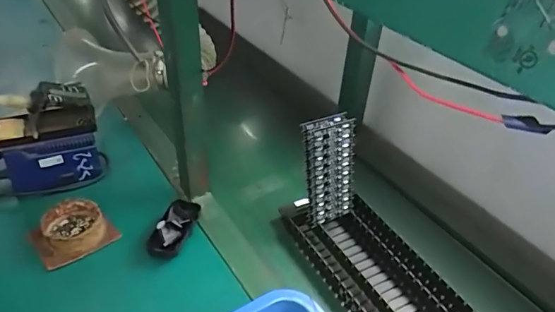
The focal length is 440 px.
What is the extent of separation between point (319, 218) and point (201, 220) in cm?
18.9

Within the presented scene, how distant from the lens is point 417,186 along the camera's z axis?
34.62 inches

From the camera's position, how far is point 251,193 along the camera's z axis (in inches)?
31.11

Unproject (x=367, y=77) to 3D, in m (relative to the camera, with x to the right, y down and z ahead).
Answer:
(0.166, -0.145, 0.821)

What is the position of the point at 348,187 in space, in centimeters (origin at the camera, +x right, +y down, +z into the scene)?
(11.3, 5.1, 70.3)

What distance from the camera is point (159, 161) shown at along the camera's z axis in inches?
31.85

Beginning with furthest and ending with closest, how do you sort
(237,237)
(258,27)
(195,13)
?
(258,27), (237,237), (195,13)

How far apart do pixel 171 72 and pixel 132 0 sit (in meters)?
0.247

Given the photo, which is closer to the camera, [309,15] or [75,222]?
[75,222]

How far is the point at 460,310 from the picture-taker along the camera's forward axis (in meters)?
0.605

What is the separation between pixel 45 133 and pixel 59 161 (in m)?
0.051

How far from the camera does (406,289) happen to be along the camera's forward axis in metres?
0.633

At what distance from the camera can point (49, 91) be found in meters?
0.703

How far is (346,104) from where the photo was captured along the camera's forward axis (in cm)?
87.7

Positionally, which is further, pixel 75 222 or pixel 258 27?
pixel 258 27

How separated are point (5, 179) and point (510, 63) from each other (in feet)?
2.509

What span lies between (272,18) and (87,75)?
0.427 meters

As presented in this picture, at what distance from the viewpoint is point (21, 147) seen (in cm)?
68.8

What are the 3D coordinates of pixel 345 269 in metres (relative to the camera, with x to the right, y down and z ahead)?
(0.101, 0.168, 0.647)

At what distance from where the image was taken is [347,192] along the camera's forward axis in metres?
0.706

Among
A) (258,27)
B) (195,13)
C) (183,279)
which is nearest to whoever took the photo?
(195,13)

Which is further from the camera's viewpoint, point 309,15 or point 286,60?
point 286,60

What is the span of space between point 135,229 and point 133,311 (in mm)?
128
